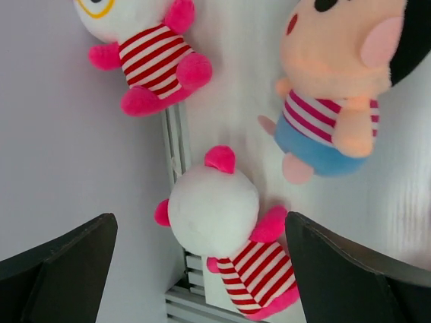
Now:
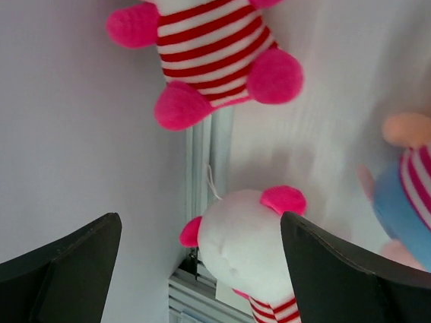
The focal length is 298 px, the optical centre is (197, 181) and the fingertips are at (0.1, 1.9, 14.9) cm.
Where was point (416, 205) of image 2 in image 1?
[295, 126]
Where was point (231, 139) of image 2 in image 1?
[189, 133]
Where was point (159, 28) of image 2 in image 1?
[119, 53]
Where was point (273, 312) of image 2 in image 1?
[233, 265]
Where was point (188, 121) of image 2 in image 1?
[145, 109]
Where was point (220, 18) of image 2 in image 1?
[152, 38]
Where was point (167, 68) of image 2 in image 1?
[128, 79]
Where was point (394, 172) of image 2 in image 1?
[281, 112]
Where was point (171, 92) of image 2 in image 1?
[131, 91]
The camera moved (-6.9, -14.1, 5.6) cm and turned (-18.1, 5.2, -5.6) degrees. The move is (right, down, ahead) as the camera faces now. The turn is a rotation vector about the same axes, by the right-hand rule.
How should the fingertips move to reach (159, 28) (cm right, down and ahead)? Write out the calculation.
Same point in image 1: (119, 53)
Lens distortion: small
With the camera's turn undone = (119, 53) rotated by (18.1, -5.2, 5.6) degrees = (89, -100)
Shift in y = -100 − 28 = -128 px
Pixels from centre = -100 − 181 = -281 px
Depth = (focal length × move down − pixels from centre × move ahead) / shift = (298 × (-14.1) − (-281) × 5.6) / (-128) = (-4201.8 − (-1573.6)) / (-128) = -2628.2 / (-128) = 20.5 cm
Right of the camera = (x − centre x) × depth / focal length = (159 − 197) × 20.5 / 298 = -2.6 cm
Down from the camera = (y − centre y) × depth / focal length = (28 − 181) × 20.5 / 298 = -10.5 cm
From the fingertips = (right, down, depth) − fingertips = (-2.6, -10.5, 20.5) − (0.1, 1.9, 14.9) = (-2.7, -12.4, 5.6) cm
Is that point where the fingertips would close? no
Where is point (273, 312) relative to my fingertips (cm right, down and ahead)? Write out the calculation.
Same point in image 1: (233, 265)
Lens distortion: small
With the camera's turn undone = (233, 265) rotated by (18.1, -5.2, 5.6) degrees = (201, 170)
Shift in y = 170 − 312 = -142 px
Pixels from centre = 170 − 181 = -11 px
Depth = (focal length × move down − pixels from centre × move ahead) / shift = (298 × (-14.1) − (-11) × 5.6) / (-142) = (-4201.8 − (-61.6)) / (-142) = -4140.2 / (-142) = 29.2 cm
Right of the camera ≈ 7.5 cm
Down from the camera ≈ 13.0 cm
From the fingertips = (right, down, depth) − fingertips = (7.5, 13.0, 29.2) − (0.1, 1.9, 14.9) = (7.4, 11.1, 14.3) cm
Is that point where the fingertips would close? no
